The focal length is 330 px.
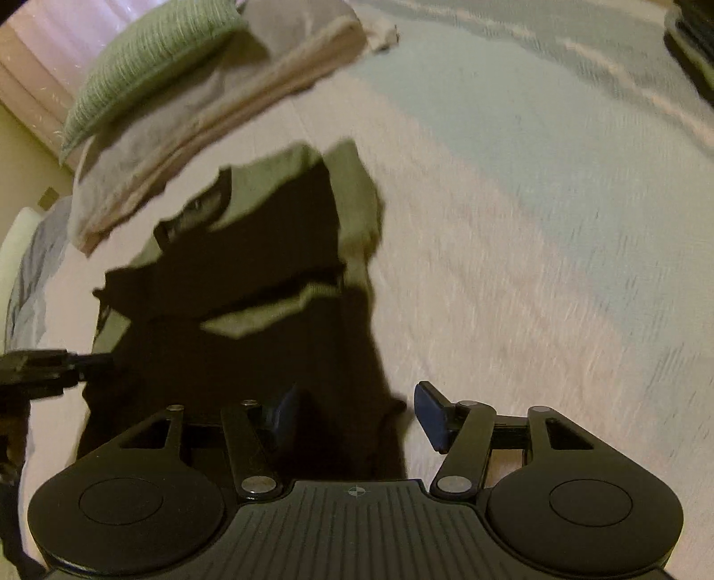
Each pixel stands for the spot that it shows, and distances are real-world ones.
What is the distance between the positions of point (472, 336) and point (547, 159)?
15.8cm

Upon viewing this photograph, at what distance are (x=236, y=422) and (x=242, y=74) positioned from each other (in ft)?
1.75

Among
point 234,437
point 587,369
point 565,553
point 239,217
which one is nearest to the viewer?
point 565,553

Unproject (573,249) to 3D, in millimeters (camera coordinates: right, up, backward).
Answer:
(134, 35, -174)

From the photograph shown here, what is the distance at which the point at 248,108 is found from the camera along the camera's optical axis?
0.45m

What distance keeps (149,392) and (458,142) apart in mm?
357

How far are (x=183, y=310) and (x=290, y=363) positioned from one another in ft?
0.51

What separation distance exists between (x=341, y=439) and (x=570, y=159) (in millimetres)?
254

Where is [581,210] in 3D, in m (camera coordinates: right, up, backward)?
(0.151, 0.064, -0.182)

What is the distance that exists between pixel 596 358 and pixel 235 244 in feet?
0.99

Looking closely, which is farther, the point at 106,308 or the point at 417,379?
the point at 106,308

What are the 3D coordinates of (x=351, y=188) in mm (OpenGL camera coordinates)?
(-5, 93, -254)

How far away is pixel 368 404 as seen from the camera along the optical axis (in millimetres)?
169

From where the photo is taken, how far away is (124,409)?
0.23m

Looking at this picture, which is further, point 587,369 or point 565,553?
point 587,369

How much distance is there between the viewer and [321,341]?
21.1 centimetres

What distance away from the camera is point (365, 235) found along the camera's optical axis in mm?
238

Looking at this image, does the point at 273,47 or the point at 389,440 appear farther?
the point at 273,47

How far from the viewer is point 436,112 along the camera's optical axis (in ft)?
0.94

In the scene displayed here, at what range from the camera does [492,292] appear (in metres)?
0.18

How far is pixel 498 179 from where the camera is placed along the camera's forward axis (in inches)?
8.67

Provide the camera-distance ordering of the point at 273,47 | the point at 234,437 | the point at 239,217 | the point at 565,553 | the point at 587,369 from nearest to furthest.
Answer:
the point at 565,553 < the point at 234,437 < the point at 587,369 < the point at 239,217 < the point at 273,47

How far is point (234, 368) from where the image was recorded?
23.2 centimetres
